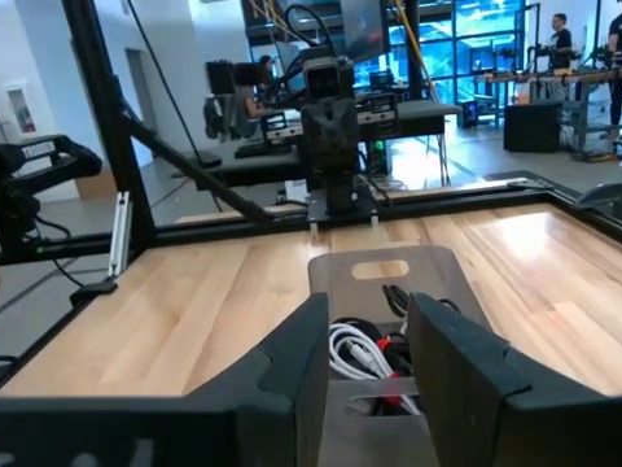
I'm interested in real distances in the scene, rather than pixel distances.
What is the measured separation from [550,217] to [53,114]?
15.412ft

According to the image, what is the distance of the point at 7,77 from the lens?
159.25 inches

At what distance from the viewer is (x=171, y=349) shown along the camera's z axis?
1.476 feet

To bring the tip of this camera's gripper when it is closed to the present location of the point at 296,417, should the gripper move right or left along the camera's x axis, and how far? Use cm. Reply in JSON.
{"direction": "left", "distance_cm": 1.9}

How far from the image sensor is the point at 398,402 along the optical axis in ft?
1.034

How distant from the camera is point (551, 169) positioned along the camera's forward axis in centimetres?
365.2

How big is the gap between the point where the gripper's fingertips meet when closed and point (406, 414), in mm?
239

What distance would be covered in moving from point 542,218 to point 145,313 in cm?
60.4

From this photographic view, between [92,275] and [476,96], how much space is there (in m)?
4.740

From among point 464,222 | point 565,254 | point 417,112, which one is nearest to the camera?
point 565,254

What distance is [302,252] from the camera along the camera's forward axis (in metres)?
0.660

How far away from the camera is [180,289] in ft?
1.939

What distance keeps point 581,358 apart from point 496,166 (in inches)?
155.89

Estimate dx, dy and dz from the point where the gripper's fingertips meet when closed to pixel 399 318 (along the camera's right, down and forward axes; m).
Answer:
(0.078, 0.072, 0.336)

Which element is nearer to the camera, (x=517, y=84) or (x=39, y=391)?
(x=39, y=391)

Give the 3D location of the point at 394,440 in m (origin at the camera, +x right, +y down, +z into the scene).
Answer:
(0.058, 0.144, 0.286)

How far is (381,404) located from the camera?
31.6cm

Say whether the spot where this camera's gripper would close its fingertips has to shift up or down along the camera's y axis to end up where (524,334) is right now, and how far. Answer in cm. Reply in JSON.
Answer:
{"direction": "down", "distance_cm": 7.6}

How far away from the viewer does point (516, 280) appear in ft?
1.574

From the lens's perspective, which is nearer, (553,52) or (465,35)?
(553,52)

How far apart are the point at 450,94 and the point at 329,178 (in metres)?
4.357

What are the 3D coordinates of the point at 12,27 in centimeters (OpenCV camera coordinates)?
(-270.2, -186.3, 396.3)

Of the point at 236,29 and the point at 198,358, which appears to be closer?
the point at 198,358

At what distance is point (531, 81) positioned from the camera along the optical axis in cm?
394.0

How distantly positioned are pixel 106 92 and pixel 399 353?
61.8 cm

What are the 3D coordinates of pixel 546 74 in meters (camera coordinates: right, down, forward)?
(2.222, -1.499, 3.816)

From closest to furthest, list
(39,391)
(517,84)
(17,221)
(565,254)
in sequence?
(39,391)
(565,254)
(17,221)
(517,84)
